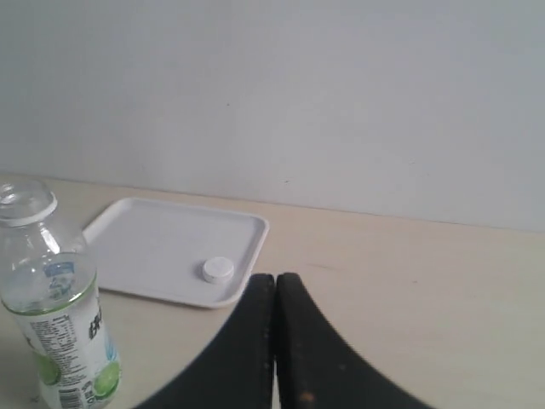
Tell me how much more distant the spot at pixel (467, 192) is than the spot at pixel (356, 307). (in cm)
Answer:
11.9 cm
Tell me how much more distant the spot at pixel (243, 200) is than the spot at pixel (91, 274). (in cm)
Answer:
37.2 cm
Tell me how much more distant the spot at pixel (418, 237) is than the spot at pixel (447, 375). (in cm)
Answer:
19.6 cm
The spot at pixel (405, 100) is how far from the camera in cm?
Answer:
57.2 cm
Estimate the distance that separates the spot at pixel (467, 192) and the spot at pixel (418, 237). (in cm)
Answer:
9.8 cm
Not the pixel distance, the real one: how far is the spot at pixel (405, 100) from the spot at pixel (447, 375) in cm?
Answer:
34.0 cm
